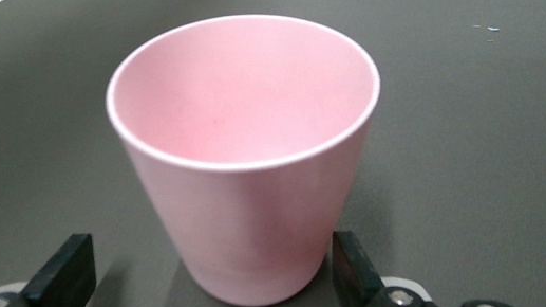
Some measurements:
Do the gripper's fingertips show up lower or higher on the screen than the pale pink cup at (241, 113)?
lower
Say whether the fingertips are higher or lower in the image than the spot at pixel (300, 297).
higher
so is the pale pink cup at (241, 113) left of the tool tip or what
no
